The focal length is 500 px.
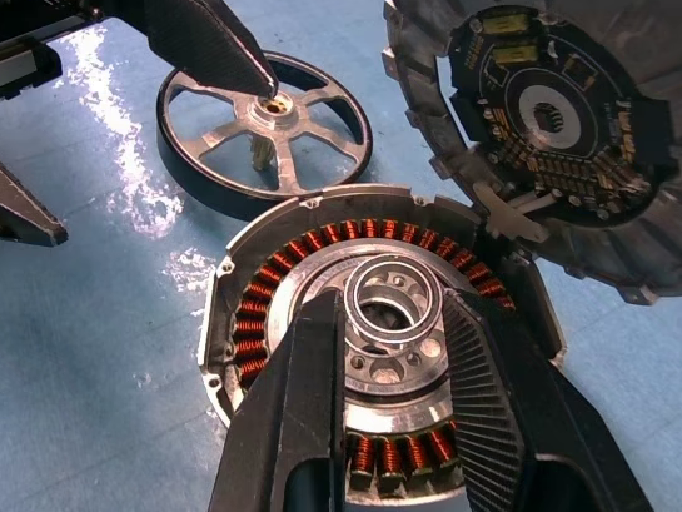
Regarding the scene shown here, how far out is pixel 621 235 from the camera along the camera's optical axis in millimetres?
109

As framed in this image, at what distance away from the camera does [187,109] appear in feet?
0.775

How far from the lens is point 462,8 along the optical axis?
0.336 feet

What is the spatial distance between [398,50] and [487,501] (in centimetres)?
10.2

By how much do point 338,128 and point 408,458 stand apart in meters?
0.158

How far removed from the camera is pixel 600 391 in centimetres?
15.5

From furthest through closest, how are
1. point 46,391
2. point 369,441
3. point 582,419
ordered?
point 46,391
point 369,441
point 582,419

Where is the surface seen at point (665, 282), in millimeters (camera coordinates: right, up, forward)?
(69, -6, 104)

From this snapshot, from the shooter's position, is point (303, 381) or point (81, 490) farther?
point (81, 490)

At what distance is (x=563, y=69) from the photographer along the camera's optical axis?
0.095 meters

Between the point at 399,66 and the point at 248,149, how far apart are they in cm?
10.9

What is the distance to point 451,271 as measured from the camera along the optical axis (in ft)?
0.483

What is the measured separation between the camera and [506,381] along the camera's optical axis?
7.1 centimetres

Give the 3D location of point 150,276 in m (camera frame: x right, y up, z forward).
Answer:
(-0.069, -0.007, 0.179)

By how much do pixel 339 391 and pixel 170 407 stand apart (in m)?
0.098

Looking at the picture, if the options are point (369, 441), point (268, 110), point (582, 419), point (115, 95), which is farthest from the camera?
point (115, 95)

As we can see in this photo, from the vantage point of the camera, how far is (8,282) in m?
0.176

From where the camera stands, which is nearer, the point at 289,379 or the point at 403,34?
the point at 289,379

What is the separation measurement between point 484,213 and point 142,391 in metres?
0.117

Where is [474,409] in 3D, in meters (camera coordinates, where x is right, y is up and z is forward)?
(0.022, -0.025, 0.080)

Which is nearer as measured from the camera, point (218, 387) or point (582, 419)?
point (582, 419)

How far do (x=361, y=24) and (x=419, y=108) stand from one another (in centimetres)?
17.9

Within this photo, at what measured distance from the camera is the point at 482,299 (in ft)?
0.304
